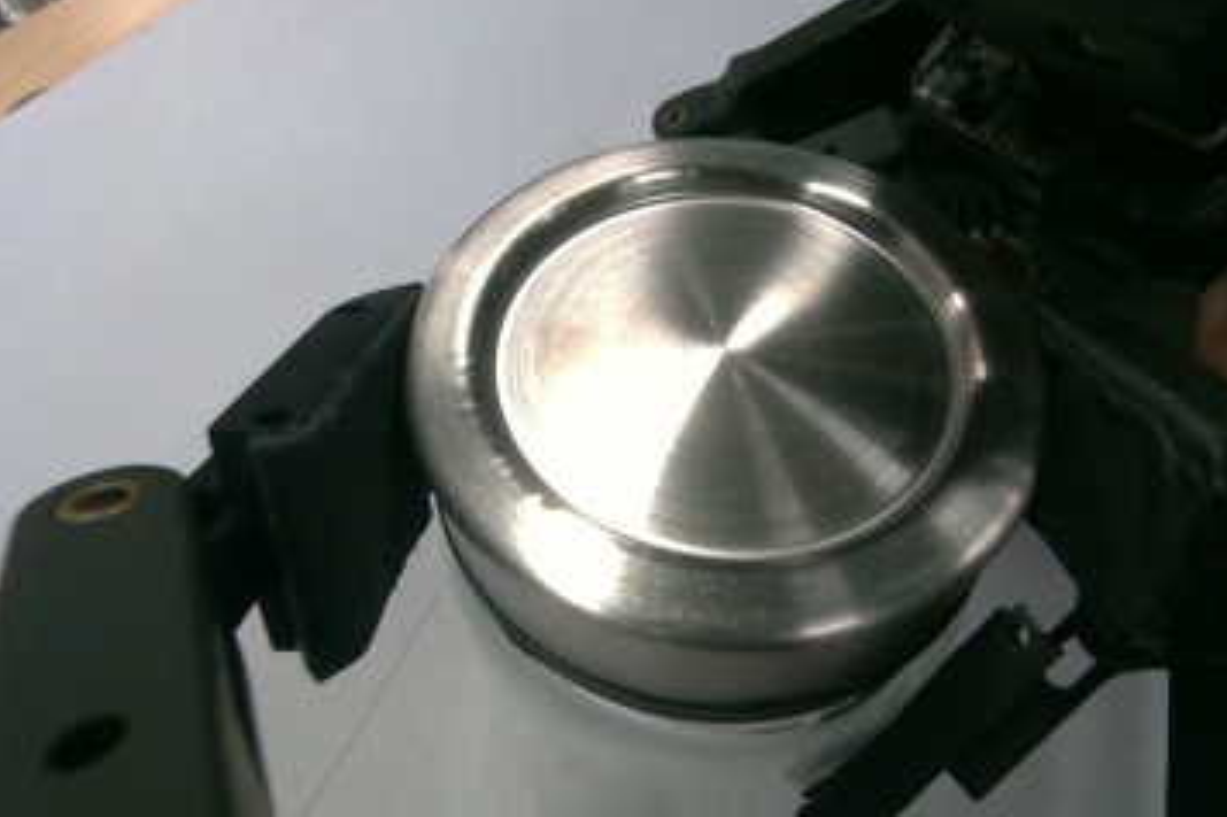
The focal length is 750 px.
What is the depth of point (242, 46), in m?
0.38
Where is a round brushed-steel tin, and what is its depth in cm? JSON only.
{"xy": [725, 360], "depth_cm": 8.8}
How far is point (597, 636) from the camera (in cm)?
7.4
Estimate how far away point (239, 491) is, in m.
0.07
